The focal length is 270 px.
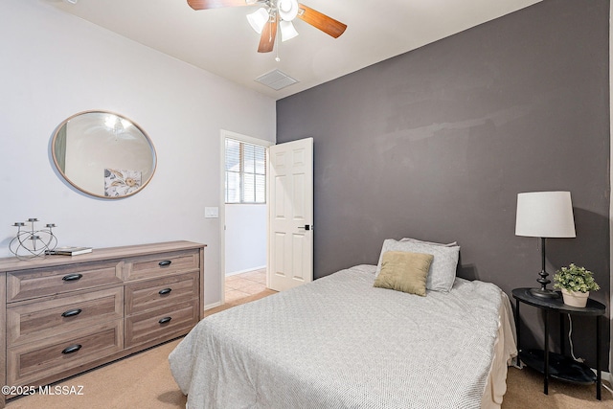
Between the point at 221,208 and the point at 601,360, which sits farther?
the point at 221,208

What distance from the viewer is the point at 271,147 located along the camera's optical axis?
12.9 feet

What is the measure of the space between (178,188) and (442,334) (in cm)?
279

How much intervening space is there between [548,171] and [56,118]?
3977mm

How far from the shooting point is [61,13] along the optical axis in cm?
226

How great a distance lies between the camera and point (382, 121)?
120 inches

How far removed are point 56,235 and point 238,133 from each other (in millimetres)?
2137

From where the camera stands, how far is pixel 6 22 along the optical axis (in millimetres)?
2023

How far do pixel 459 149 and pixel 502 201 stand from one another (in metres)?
0.59

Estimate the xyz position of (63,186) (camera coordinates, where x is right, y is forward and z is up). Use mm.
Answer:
(-2029, 2268, 152)

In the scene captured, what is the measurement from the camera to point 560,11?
2.09 metres

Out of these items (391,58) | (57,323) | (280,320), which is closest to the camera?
(280,320)

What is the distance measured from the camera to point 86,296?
200cm

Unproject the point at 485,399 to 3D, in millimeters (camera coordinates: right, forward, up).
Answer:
(751, 1141, -821)

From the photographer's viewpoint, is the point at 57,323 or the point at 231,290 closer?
the point at 57,323

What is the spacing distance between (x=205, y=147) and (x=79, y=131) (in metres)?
1.17

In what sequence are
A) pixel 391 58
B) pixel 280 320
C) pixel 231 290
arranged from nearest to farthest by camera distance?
1. pixel 280 320
2. pixel 391 58
3. pixel 231 290

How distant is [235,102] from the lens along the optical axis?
11.6 ft

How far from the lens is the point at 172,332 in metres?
2.48

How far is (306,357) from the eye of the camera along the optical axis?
1213 millimetres

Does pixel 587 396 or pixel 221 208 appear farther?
pixel 221 208

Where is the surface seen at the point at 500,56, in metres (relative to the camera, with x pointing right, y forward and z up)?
(1.67, 2.34, 1.28)

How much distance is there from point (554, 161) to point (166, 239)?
11.7 ft
